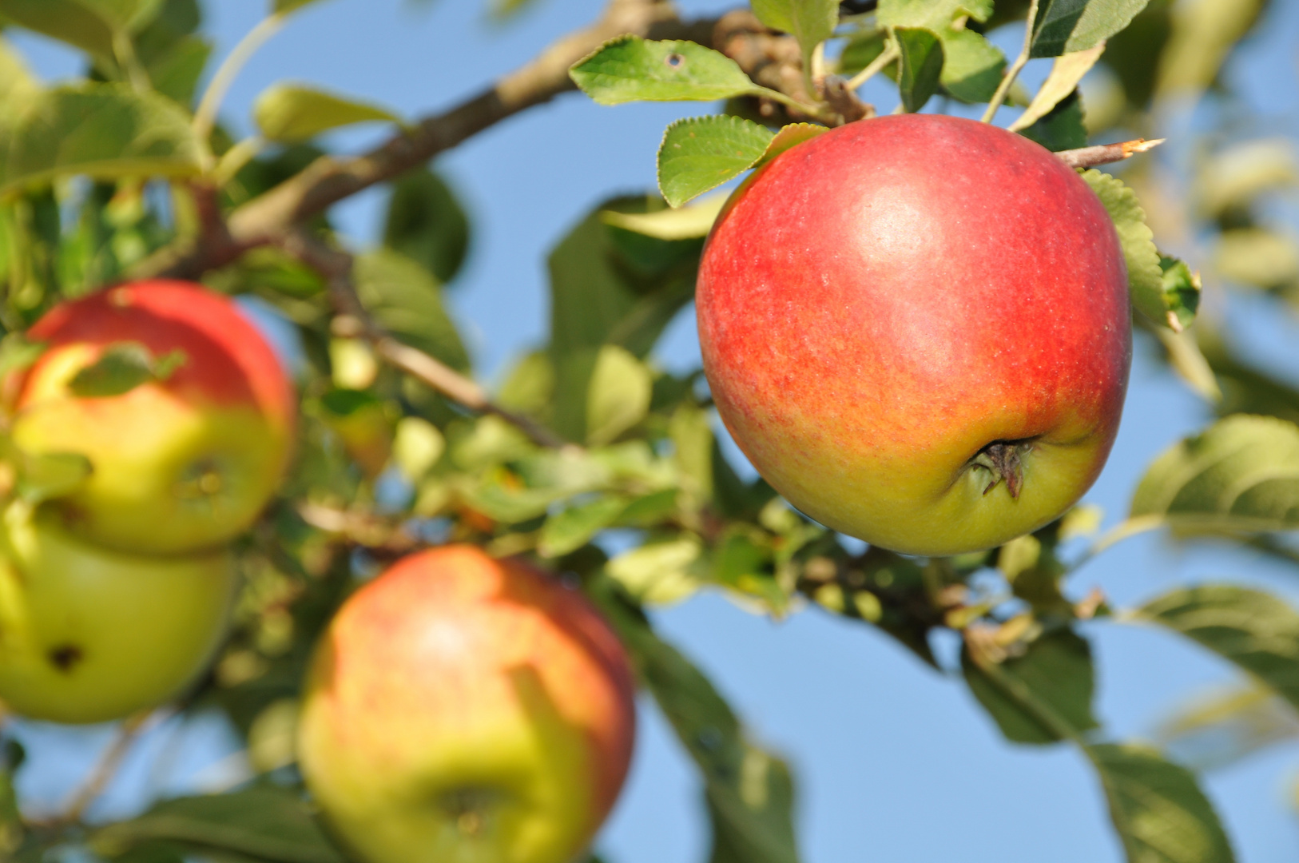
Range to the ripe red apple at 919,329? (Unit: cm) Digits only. 32.7
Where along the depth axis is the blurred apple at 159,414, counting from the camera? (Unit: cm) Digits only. 43.1
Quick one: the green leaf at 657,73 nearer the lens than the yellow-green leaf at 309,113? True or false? True
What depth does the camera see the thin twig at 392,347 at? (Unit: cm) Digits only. 48.2
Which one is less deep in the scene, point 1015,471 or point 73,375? point 1015,471
